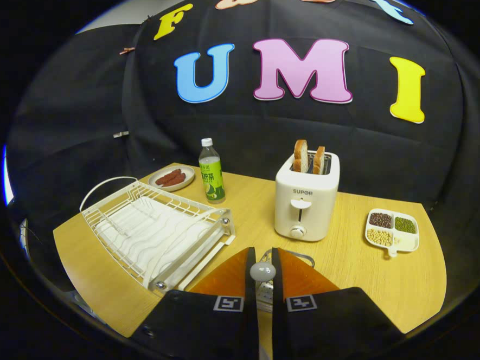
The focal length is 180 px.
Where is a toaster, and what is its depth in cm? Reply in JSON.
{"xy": [305, 190], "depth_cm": 30.4}
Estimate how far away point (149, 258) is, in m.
0.284
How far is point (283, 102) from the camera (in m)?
0.578
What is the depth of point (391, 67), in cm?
38.2
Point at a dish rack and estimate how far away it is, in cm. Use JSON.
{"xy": [160, 231], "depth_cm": 36.8}
